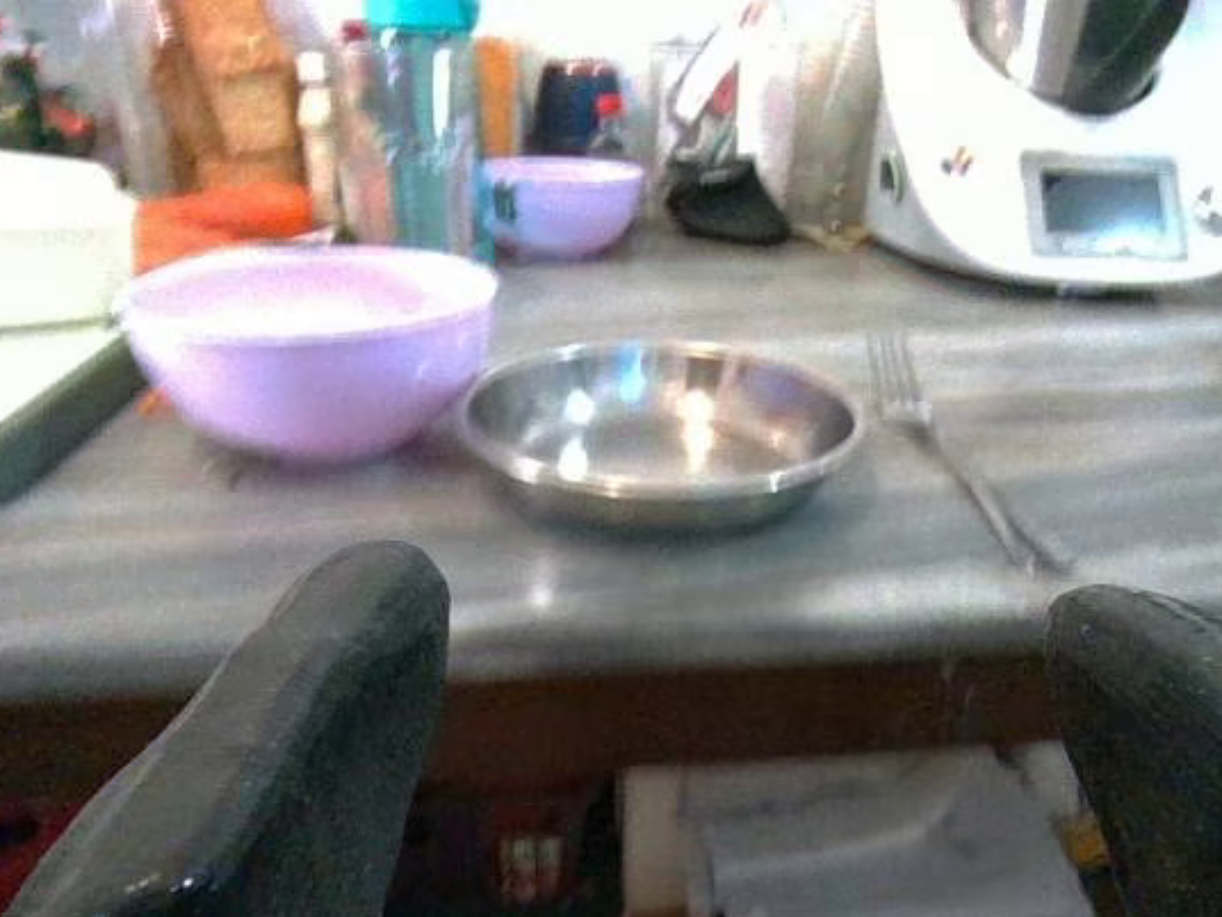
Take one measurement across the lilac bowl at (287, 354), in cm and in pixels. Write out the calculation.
True span ≈ 12.5 cm
Edge pixels: (135, 354), (486, 354)
Span in the image = 486 − 135 = 351 px
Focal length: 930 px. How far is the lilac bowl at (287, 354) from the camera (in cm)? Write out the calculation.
Distance from the camera = focal length × true span / span in the image = 930 × 12.5 / 351 = 33.1 cm
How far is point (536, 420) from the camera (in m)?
0.387
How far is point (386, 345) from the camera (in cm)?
32.7
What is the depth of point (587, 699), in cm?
28.9
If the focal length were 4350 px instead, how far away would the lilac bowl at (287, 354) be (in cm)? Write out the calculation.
Distance from the camera = focal length × true span / span in the image = 4350 × 12.5 / 351 = 154.9 cm
